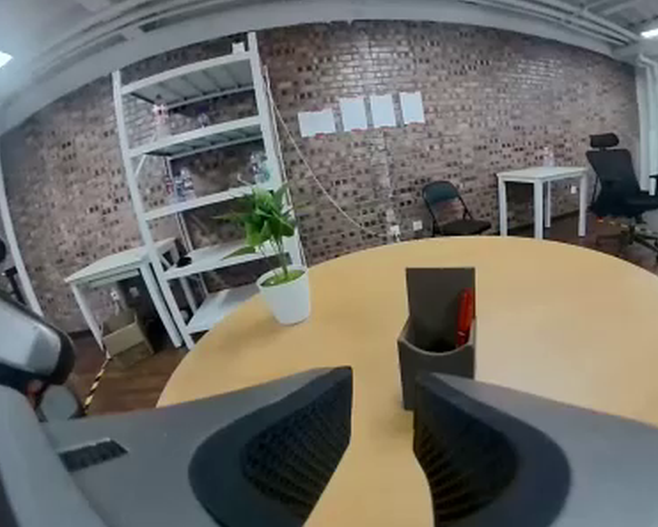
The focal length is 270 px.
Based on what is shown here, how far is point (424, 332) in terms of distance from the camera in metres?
0.303

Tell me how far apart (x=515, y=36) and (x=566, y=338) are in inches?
132.76

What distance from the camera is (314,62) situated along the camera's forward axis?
1.913 metres

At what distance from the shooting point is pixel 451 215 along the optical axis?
2307 millimetres

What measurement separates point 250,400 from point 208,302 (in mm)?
2433

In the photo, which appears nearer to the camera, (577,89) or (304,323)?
(304,323)

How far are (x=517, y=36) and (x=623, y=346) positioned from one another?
340.3 centimetres

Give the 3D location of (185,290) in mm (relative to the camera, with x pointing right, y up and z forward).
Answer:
(-1273, -242, 2327)

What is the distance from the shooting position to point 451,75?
1.955 meters

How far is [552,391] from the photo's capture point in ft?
0.765

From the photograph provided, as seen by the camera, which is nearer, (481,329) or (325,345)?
(481,329)

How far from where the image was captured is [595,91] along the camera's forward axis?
6.471 ft

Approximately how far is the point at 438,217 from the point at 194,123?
229.2cm

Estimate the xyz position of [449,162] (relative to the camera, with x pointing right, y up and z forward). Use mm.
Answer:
(1098, 947, 2197)

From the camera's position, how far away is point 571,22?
1496 mm

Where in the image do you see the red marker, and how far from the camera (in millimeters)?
[465,318], 259 millimeters

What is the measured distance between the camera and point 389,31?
6.016 ft

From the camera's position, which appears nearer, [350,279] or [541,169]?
[350,279]
